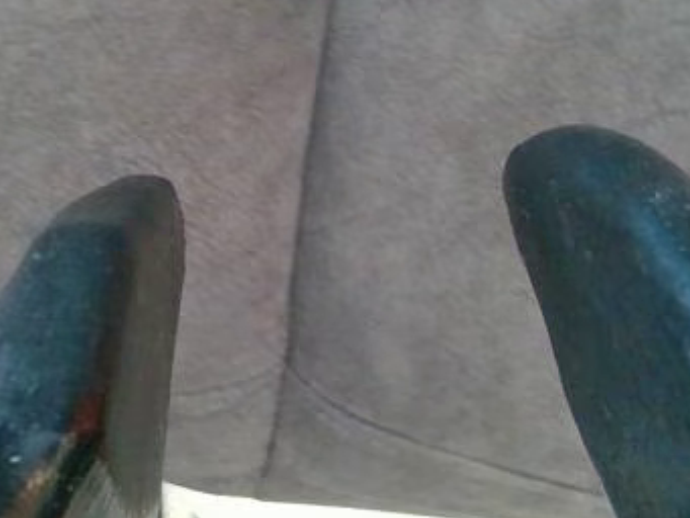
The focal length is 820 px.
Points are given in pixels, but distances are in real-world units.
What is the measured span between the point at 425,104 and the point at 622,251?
0.189 meters

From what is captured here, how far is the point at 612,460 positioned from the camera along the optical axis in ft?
0.260

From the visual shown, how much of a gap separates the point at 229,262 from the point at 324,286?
3.2 centimetres

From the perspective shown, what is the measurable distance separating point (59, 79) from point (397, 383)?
5.70 inches

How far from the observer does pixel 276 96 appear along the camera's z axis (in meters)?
0.252

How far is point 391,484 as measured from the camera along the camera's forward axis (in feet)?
0.977

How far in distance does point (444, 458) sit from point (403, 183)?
98 millimetres

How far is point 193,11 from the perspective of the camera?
0.240 meters

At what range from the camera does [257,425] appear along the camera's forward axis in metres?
0.285

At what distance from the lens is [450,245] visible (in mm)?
261

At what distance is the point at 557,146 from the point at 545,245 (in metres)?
0.011

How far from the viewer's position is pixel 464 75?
0.256 meters

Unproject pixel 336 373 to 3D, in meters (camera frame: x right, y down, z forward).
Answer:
(-0.003, 0.038, 0.274)

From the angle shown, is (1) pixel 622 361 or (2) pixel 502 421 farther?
(2) pixel 502 421

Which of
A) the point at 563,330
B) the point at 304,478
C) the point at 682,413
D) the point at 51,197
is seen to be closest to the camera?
the point at 682,413

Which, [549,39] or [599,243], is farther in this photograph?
[549,39]

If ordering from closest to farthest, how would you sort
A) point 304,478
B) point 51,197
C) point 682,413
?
point 682,413, point 51,197, point 304,478

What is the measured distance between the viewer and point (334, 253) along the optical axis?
0.262m

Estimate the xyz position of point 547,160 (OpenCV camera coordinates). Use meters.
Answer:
(0.021, -0.011, 0.089)

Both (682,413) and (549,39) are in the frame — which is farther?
(549,39)

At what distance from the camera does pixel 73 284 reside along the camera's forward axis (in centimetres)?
6.4

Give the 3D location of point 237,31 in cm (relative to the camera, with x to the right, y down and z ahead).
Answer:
(-3.3, -7.0, 24.5)
